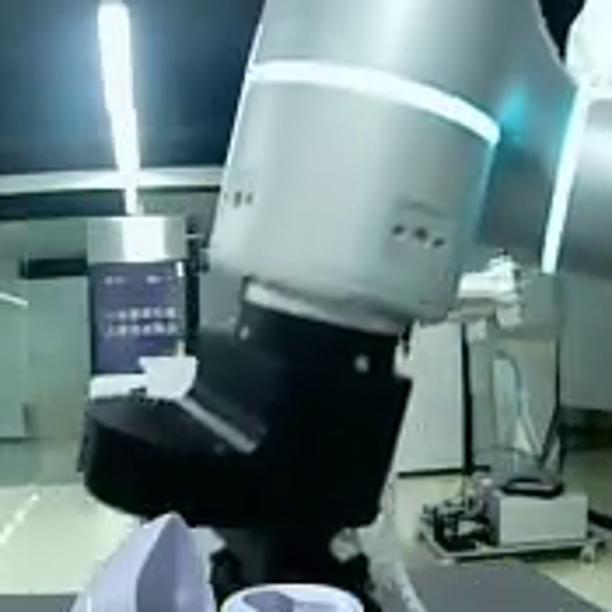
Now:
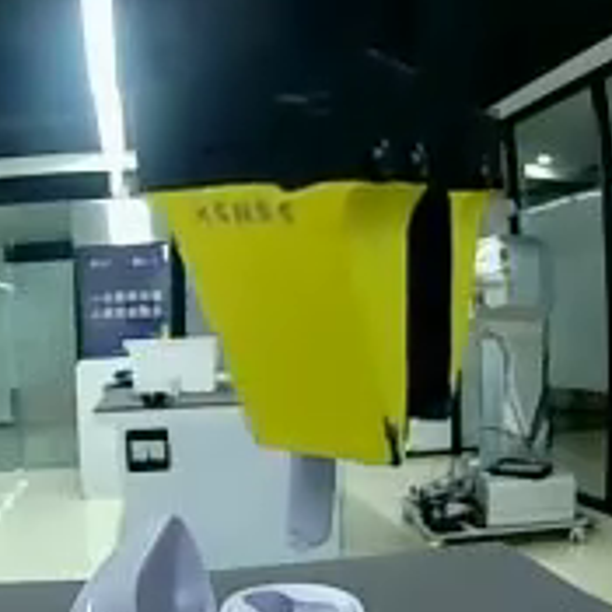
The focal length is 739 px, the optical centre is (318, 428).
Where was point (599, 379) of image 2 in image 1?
[611, 398]
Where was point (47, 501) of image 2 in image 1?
[59, 517]
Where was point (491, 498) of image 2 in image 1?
[503, 517]
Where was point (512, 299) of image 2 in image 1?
[525, 318]
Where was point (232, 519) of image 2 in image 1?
hidden
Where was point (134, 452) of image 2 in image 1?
hidden
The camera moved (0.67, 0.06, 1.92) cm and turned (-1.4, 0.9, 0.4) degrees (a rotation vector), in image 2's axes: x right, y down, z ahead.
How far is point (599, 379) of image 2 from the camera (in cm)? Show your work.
Same point in image 1: (611, 398)
Lens distortion: too large to triangulate
Depth ~ 367.3 cm
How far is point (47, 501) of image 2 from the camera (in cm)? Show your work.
Same point in image 1: (59, 517)
Lens distortion: too large to triangulate
Depth ~ 395.2 cm
